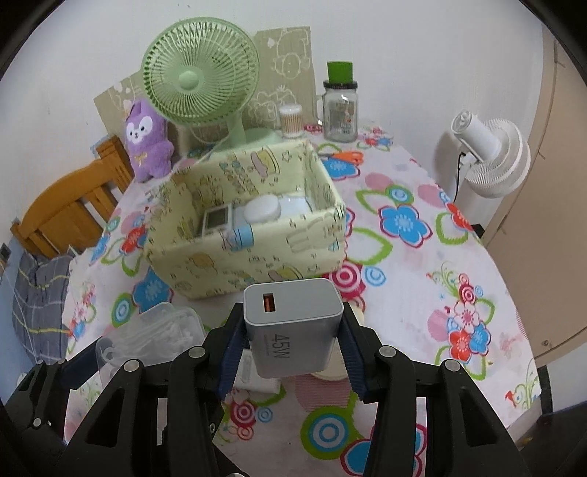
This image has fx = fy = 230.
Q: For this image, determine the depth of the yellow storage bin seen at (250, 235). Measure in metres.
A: 0.185
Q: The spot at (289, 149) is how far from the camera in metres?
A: 0.283
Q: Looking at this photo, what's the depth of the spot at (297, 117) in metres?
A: 0.460
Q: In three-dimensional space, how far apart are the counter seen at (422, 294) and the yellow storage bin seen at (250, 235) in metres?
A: 0.203
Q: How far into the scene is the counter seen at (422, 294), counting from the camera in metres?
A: 0.230
